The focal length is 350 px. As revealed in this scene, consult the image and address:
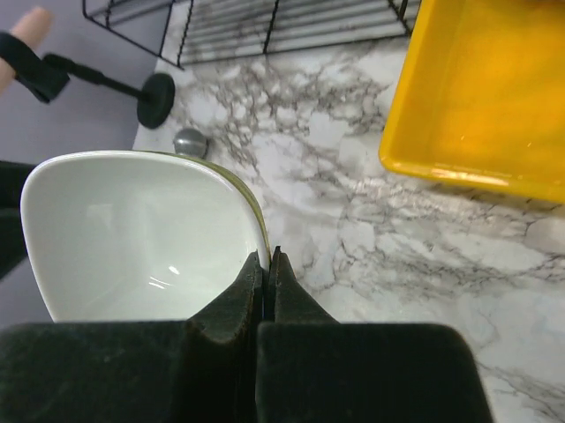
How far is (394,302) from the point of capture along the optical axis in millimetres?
334

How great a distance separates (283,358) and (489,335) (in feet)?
1.03

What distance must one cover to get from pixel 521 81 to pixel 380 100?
126mm

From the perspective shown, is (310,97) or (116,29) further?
(116,29)

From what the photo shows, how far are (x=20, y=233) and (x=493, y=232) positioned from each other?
35.0 cm

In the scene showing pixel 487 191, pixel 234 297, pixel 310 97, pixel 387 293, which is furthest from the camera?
pixel 310 97

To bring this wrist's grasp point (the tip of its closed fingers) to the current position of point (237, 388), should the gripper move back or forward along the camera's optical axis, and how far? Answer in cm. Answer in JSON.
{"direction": "back", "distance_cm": 9.1}

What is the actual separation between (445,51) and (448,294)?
222 millimetres

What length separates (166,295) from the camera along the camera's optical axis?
0.583 ft

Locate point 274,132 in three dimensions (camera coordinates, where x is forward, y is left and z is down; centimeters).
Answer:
(46.0, 1.3, -10.7)

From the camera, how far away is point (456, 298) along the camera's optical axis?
0.983 feet

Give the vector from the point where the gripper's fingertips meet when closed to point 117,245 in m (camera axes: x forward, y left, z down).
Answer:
(0.019, 0.075, -0.004)

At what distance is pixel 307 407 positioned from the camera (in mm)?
29

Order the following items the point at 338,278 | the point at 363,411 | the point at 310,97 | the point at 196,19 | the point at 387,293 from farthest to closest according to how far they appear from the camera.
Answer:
the point at 196,19 → the point at 310,97 → the point at 338,278 → the point at 387,293 → the point at 363,411

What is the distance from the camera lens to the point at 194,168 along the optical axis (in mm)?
117

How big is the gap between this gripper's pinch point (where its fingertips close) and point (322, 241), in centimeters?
25.0

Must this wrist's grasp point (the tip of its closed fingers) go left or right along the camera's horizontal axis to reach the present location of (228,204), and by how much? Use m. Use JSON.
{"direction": "left", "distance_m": 0.019}

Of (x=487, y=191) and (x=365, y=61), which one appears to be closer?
(x=487, y=191)

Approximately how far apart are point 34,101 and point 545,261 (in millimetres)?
735

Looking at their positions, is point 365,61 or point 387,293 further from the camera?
point 365,61

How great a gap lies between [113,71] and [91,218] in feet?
2.01

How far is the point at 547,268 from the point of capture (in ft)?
0.86

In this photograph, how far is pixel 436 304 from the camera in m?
0.31

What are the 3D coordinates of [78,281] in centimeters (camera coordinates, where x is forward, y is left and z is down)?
(15.7, 9.5, 3.1)

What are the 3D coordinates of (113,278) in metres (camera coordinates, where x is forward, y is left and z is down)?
(0.170, 0.085, 0.032)

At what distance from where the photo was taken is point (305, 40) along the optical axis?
444mm

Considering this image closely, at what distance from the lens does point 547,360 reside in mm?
256
